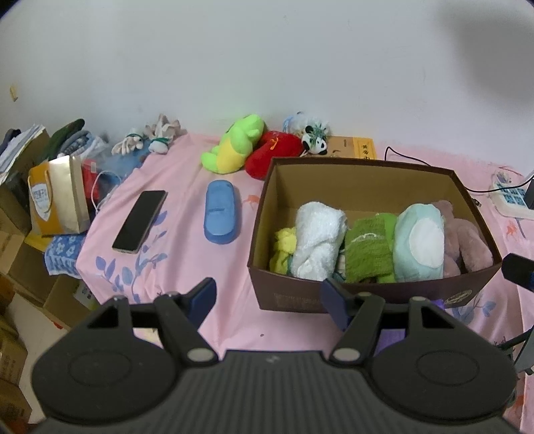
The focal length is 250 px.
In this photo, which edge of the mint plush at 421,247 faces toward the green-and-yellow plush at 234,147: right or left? left
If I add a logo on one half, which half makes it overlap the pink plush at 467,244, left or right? right
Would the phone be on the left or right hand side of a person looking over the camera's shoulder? left
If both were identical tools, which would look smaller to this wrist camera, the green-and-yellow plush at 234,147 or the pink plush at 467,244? the green-and-yellow plush
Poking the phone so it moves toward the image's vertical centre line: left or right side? left
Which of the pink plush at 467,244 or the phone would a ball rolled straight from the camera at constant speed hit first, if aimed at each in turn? the pink plush
